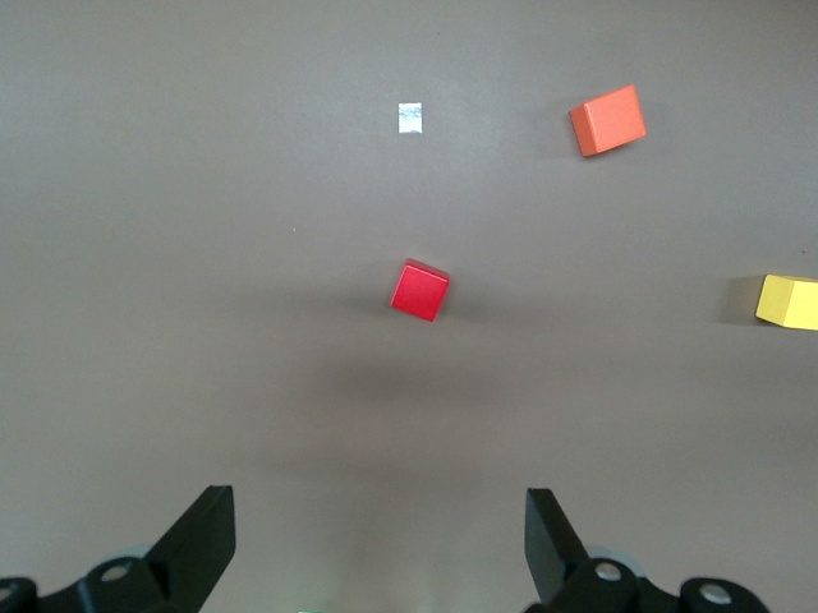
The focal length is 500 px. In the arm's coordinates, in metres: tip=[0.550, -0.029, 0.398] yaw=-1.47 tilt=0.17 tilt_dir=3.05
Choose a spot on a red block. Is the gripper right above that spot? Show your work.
Red block: at (422, 287)
Spot straight below the gripper: (413, 285)
Error right in the picture ≈ 0.009 m
Error up in the picture ≈ -0.003 m
Picture right, in the arm's axes = (cos(yaw), sin(yaw)) = (cos(-1.47), sin(-1.47)) = (0.101, -0.995)
Picture up, in the arm's axes = (-sin(yaw), cos(yaw)) = (0.995, 0.101)
Move = error right × picture right + error up × picture up = 0.009 × (0.101, -0.995) + (-0.003) × (0.995, 0.101) = (-0.002, -0.009) m
Goal = tip + move = (0.550, -0.029) + (-0.002, -0.009) = (0.548, -0.038) m
Distance to move = √((-0.002)² + (-0.009)²) = 0.009 m
Lined up (within 0.02 m)? 0.009 < 0.02, so yes
